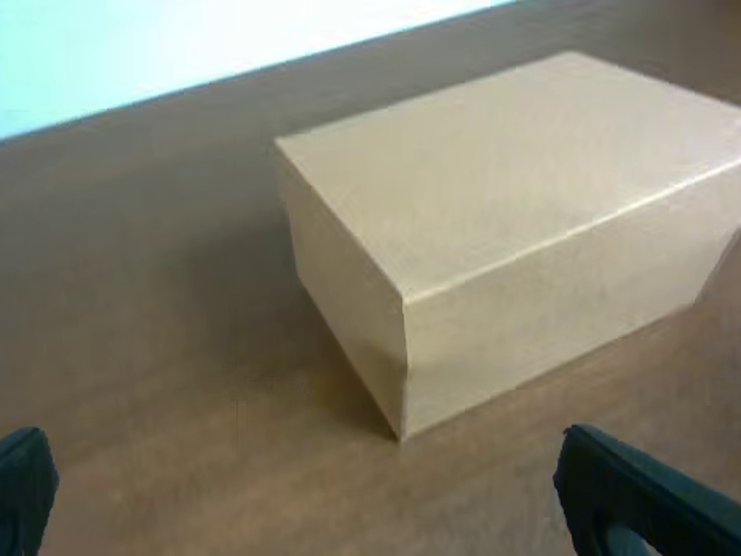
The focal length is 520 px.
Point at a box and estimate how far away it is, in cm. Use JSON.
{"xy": [519, 210], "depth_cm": 20.9}
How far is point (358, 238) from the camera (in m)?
0.208
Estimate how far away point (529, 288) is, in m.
0.211
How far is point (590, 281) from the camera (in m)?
0.230
